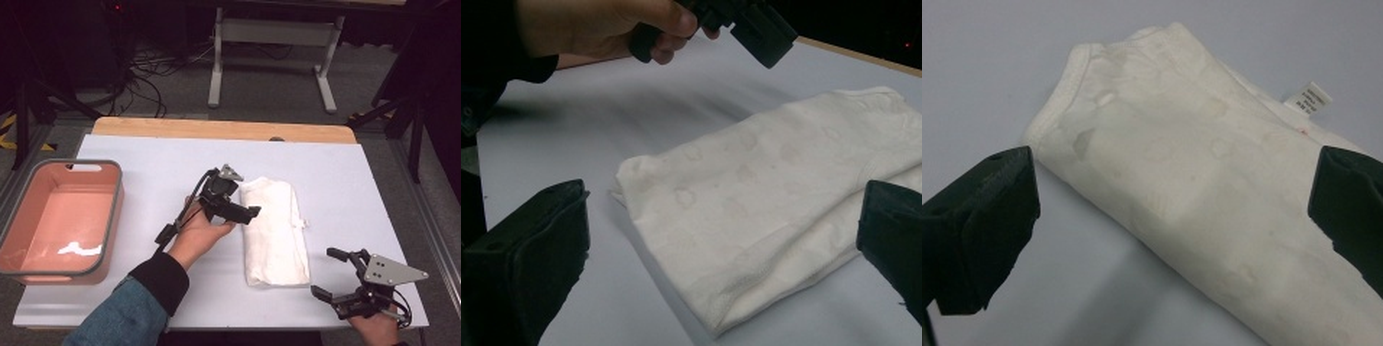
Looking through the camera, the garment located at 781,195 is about 20 cm away.
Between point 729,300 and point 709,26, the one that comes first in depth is point 729,300.
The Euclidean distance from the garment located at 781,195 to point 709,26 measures 15 cm.
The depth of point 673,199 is 20 cm.
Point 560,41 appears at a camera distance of 27 cm.
